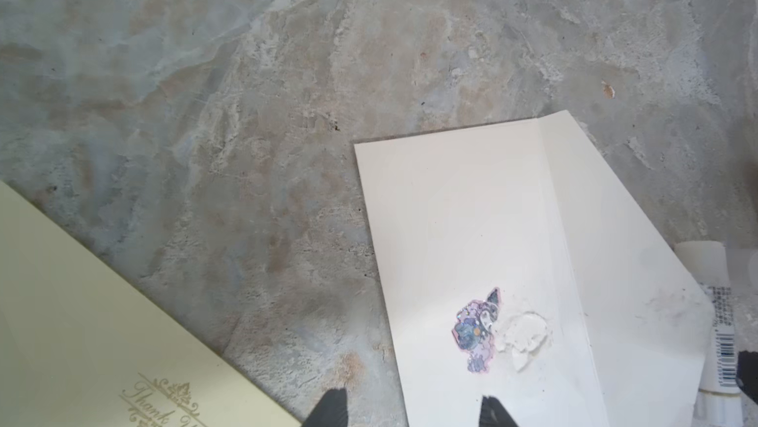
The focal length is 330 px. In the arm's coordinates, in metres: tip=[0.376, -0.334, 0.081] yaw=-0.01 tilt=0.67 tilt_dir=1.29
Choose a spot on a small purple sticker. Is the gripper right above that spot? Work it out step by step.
Small purple sticker: at (475, 331)
Where the gripper would land: (378, 354)
Gap right in the image ≈ 0.052 m
Gap up in the image ≈ 0.009 m
Image right, in the arm's axes = (cos(yaw), sin(yaw)) = (cos(-0.01), sin(-0.01)) = (1.000, -0.010)
Image up, in the arm's axes = (-sin(yaw), cos(yaw)) = (0.010, 1.000)
Move = gap right · image right + gap up · image up = 0.052 · (1.000, -0.010) + 0.009 · (0.010, 1.000) = (0.052, 0.008) m
Goal = tip + move = (0.376, -0.334) + (0.052, 0.008) = (0.428, -0.326) m
Length of the move = √(0.052² + 0.008²) = 0.053 m
Lined up (within 0.02 m)? 0.053 ≥ 0.02, so no
